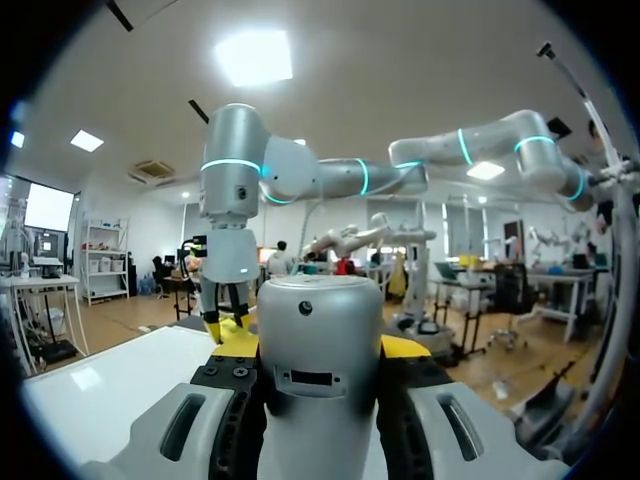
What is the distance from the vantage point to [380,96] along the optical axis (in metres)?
1.80

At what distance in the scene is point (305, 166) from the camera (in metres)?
0.35

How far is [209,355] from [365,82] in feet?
7.64

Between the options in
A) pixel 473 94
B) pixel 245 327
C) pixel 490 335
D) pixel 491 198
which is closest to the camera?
pixel 245 327

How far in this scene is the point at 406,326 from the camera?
199.5 cm

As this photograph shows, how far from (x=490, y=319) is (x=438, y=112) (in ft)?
9.88

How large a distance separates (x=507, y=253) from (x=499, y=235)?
2.012ft

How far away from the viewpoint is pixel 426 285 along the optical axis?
197.6 centimetres

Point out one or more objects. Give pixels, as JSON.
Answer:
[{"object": "grey cylindrical probe", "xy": [320, 350]}]

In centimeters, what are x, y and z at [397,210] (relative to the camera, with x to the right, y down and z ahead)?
(186.4, -94.3, 516.7)

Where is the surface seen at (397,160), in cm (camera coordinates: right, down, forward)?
(19.8, -23.7, 52.1)

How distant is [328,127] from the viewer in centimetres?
247.7

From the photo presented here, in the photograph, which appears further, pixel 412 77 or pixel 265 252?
pixel 265 252

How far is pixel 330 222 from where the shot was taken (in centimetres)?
515.8

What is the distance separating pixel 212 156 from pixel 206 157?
15mm

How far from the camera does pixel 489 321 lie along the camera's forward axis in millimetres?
2306

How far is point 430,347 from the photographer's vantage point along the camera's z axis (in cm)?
150.5

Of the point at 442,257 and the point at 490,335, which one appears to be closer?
the point at 490,335
